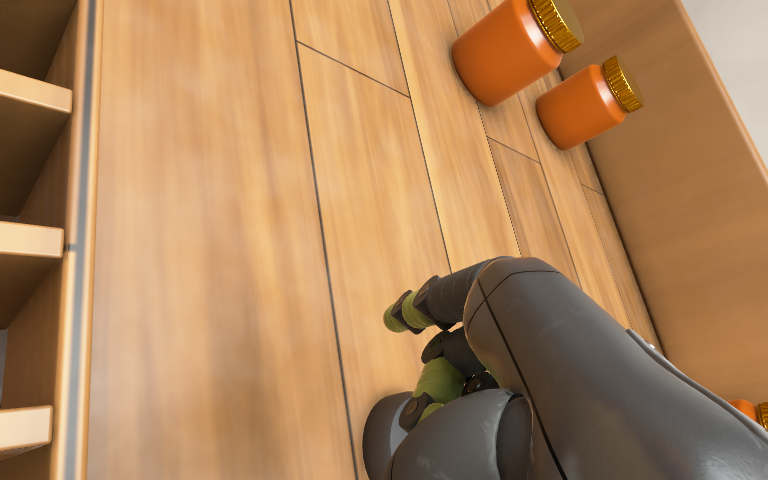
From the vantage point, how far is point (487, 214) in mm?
505

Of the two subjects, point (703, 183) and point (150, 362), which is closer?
point (150, 362)

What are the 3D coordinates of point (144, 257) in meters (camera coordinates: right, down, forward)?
(-0.119, 0.009, 0.234)

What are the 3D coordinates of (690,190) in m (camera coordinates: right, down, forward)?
(0.481, -0.078, 0.741)

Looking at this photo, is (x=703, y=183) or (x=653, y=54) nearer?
(x=703, y=183)

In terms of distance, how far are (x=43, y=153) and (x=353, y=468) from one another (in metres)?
0.221

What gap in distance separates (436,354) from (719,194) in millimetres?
732

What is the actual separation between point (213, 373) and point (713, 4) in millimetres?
2084

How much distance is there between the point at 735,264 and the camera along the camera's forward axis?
0.689 metres

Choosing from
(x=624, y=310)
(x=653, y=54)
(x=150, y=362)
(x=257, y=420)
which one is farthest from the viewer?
(x=653, y=54)

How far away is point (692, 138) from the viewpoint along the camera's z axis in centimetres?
74.8

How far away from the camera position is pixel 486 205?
0.511 metres

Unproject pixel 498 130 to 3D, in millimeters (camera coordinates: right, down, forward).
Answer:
(148, -142, 612)

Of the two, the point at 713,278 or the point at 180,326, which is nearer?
the point at 180,326

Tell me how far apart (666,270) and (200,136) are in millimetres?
737

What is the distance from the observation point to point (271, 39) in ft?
1.188

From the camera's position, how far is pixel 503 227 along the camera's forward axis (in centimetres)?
52.0

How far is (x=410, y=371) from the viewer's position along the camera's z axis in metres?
0.336

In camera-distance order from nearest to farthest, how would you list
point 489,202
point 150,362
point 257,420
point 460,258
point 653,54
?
point 150,362 < point 257,420 < point 460,258 < point 489,202 < point 653,54

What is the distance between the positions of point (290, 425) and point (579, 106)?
0.626 meters

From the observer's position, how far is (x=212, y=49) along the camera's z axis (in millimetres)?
316

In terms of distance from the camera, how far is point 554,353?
0.094 m

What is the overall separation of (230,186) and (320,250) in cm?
7.1
